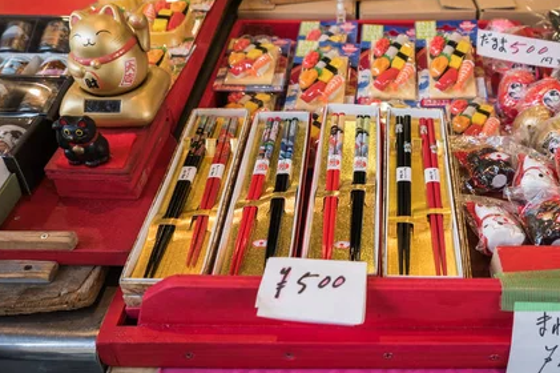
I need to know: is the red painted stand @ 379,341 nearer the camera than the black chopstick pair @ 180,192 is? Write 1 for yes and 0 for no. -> 1
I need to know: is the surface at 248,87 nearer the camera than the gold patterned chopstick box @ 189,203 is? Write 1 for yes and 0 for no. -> 0
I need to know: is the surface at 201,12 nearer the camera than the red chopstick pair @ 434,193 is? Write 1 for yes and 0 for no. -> 0
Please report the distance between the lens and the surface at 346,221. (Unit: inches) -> ~32.6 inches
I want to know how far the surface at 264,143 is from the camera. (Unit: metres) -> ~0.930 metres
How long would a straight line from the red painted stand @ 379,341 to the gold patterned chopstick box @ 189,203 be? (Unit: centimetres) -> ~27.7 centimetres
